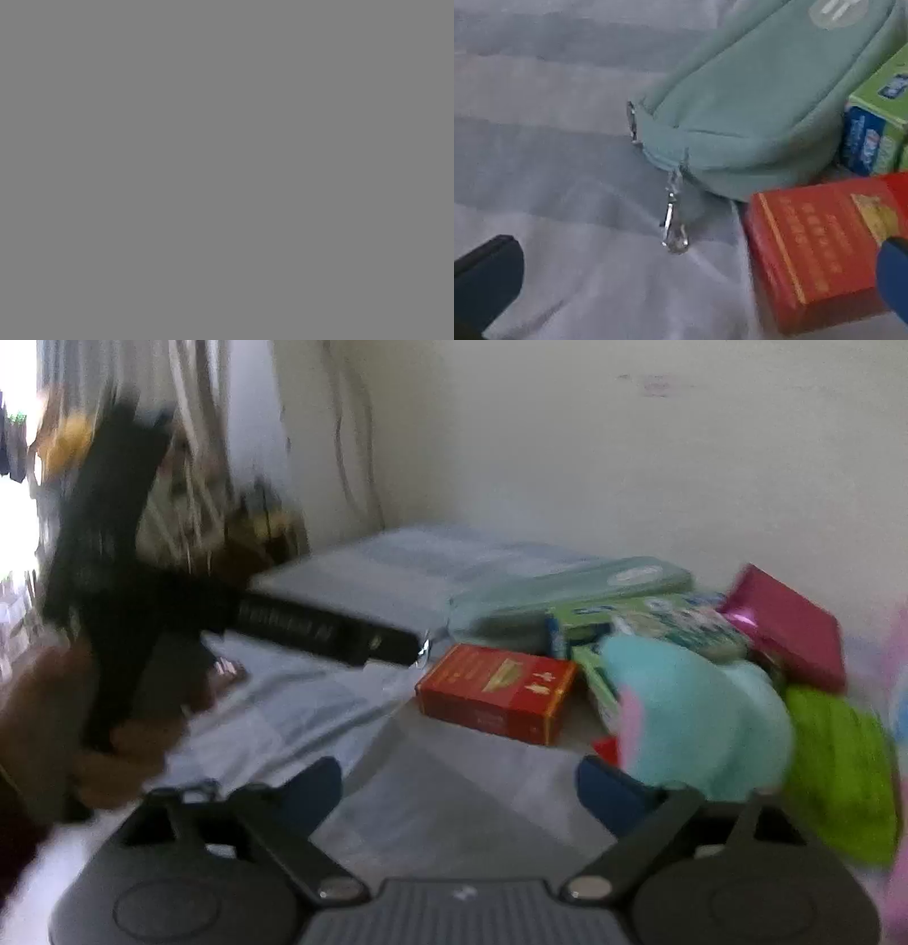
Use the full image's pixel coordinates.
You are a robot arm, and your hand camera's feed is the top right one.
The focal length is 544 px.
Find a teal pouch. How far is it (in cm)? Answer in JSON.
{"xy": [770, 83], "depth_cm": 24.4}
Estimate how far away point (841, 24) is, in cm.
29.1
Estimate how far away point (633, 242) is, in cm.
21.1
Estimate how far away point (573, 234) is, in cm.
21.1
